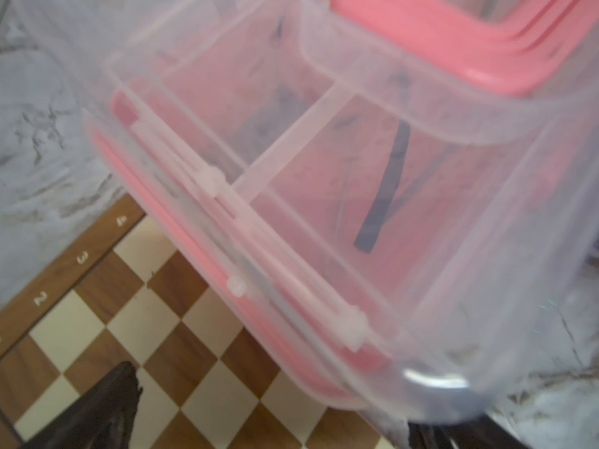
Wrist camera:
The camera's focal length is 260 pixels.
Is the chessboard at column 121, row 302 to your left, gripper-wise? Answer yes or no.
yes
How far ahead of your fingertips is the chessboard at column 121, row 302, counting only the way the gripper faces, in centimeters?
4.0 cm
